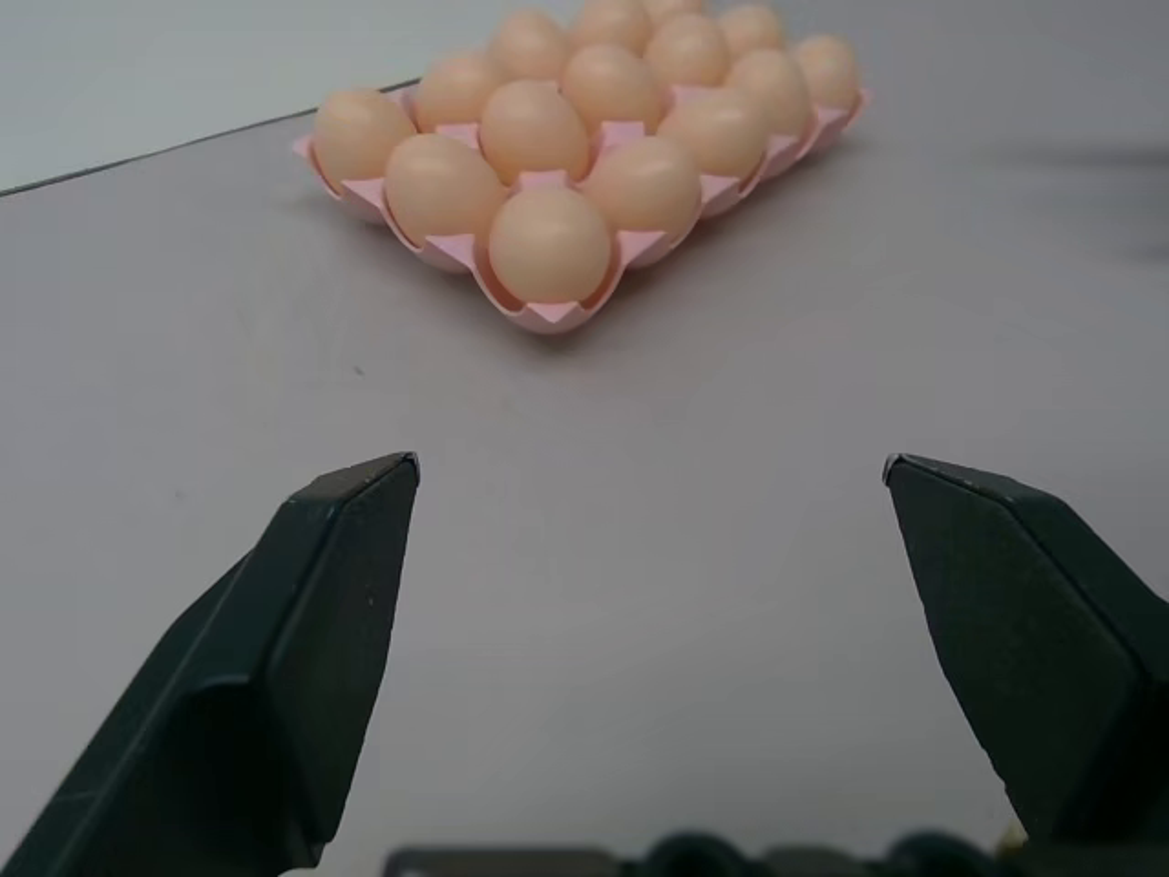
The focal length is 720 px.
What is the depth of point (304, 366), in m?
0.23
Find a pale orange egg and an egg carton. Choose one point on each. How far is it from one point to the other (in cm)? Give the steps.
Pale orange egg: pixel (358, 126), depth ≈ 24.8 cm
Egg carton: pixel (457, 254), depth ≈ 22.9 cm
Difference in the image plane ≈ 6.2 cm
Depth difference = 24.8 − 22.9 = 1.9 cm
Straight-line distance = √(difference in the image plane² + depth difference²) = √(6.2² + 1.9²) = 6.5 cm
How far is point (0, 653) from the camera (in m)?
0.17
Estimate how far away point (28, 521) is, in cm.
19.1
